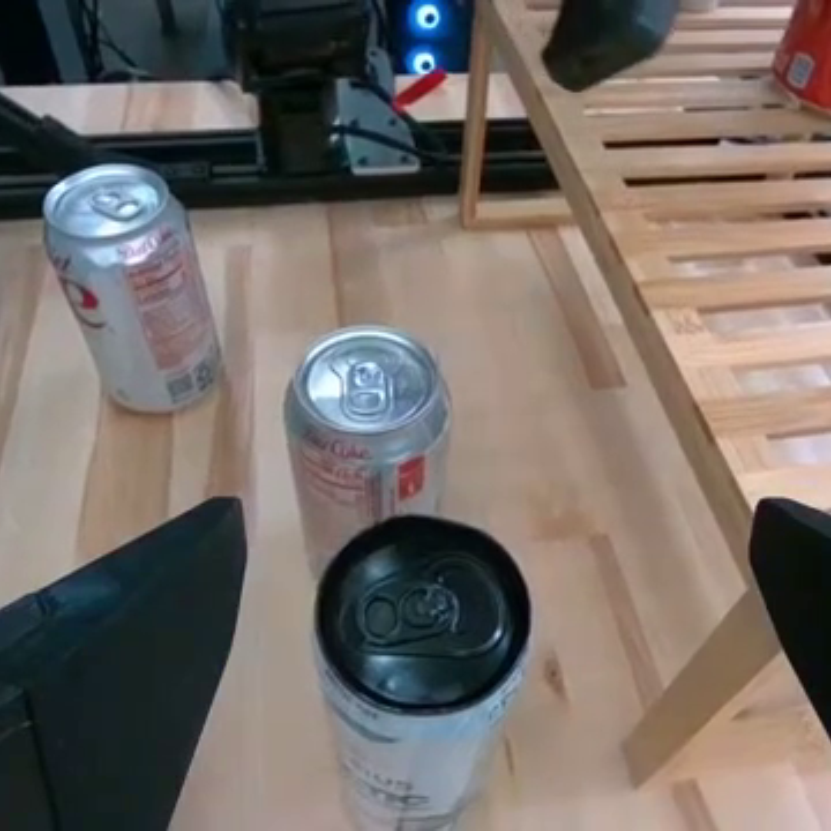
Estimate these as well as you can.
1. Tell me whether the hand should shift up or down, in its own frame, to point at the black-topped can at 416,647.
Down.
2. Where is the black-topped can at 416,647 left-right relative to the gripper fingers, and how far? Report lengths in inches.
0.7 in left.
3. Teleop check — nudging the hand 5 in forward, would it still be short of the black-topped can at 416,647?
No.
